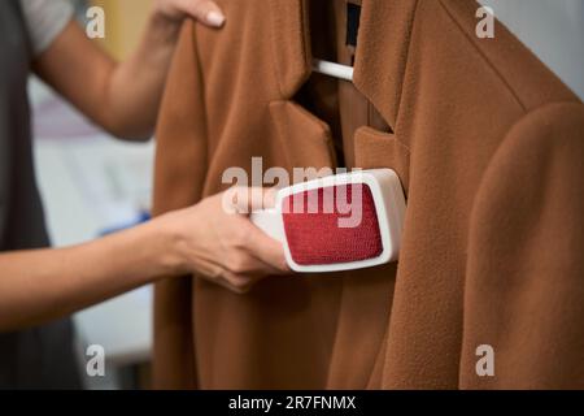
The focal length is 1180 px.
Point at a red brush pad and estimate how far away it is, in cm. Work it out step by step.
Location: (326, 229)
Edges: (284, 225), (379, 232)
Span in pixels = sqrt((379 - 284)^2 + (232 - 225)^2) = 95 px
Real span ≈ 10.6 cm
Depth = focal length * real span / span in pixels = 1180 * 10.6 / 95 = 131.7 cm
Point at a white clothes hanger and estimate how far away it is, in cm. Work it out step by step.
Location: (334, 69)
Edges: (313, 64), (352, 74)
Span in pixels = sqrt((352 - 313)^2 + (74 - 64)^2) = 40 px
Real span ≈ 4.5 cm
Depth = focal length * real span / span in pixels = 1180 * 4.5 / 40 = 132.8 cm
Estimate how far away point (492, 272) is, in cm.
117.8
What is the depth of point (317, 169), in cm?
136.4
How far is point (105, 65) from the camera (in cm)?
182.6
